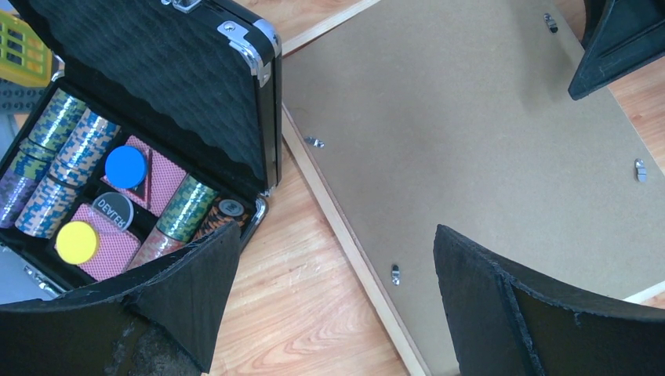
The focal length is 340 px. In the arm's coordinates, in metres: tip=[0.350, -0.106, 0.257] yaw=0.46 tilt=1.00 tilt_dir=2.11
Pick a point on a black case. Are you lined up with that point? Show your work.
Black case: at (174, 62)
Going straight down, the gripper lands at: (358, 228)
Offset right in the image ≈ -0.140 m
Offset up in the image ≈ 0.128 m
Image right, in the arm's axes = (cos(yaw), sin(yaw)) = (cos(0.46), sin(0.46)) = (0.896, 0.444)
Image up, in the arm's axes = (-sin(yaw), cos(yaw)) = (-0.444, 0.896)
Move = offset right × image right + offset up × image up = -0.140 × (0.896, 0.444) + 0.128 × (-0.444, 0.896) = (-0.182, 0.053) m
New position = tip + move = (0.350, -0.106) + (-0.182, 0.053) = (0.168, -0.053) m
Length of the move = √((-0.182)² + 0.053²) = 0.190 m
Lined up (within 0.02 m)? 0.190 ≥ 0.02, so no
